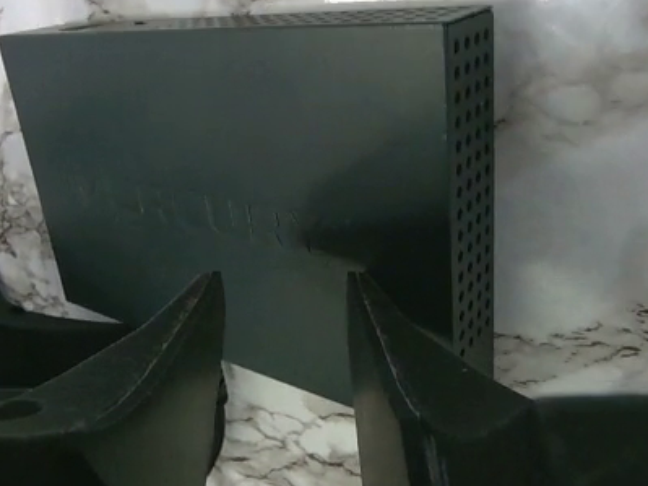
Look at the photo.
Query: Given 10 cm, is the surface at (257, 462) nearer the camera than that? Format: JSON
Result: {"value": false}
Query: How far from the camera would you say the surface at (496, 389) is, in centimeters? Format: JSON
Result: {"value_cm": 8.2}
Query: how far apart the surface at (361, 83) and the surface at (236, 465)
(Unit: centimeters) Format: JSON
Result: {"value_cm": 19.1}
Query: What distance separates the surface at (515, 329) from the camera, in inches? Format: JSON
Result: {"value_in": 6.4}
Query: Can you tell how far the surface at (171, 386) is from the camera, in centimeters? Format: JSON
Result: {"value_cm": 9.1}
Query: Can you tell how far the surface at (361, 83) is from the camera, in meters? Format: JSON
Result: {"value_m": 0.129}
